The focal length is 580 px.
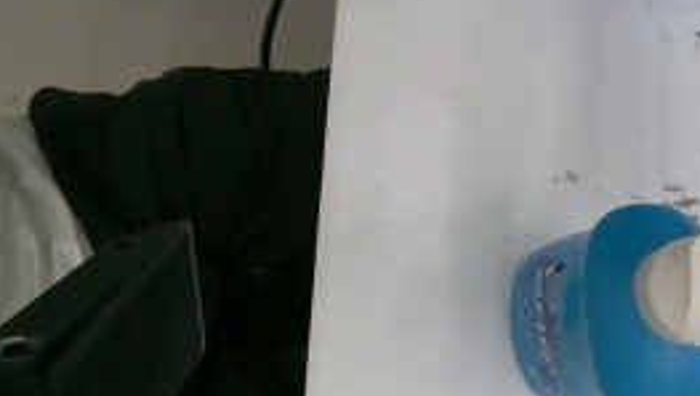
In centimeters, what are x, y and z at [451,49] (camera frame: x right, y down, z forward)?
(7.1, -10.3, 39.7)

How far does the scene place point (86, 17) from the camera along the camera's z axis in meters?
1.19

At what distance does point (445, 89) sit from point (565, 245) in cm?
17.0

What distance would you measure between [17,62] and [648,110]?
1176 mm

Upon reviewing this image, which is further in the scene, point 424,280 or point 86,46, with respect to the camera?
point 86,46

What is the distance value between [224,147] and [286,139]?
49mm

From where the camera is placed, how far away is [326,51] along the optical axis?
1.12 m

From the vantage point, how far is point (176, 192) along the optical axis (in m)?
0.48

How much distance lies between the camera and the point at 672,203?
0.36m

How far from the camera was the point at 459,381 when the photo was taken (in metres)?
0.34

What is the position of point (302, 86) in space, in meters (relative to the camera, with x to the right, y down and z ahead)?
(-0.040, -0.097, 0.511)

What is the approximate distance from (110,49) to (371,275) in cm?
99.1

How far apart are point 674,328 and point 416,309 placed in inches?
7.92

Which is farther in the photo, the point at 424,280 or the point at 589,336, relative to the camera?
the point at 424,280

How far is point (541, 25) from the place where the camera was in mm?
396

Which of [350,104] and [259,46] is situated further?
[259,46]

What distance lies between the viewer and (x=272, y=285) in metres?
0.49

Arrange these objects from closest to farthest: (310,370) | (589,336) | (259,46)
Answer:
1. (589,336)
2. (310,370)
3. (259,46)

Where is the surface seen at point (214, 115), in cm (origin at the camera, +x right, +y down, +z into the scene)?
(-10.8, -6.6, 48.1)

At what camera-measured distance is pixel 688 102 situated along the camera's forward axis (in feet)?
1.22

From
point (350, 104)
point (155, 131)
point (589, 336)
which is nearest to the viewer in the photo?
point (589, 336)

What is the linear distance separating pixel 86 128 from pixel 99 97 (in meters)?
0.04

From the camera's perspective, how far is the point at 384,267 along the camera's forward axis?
1.191 feet
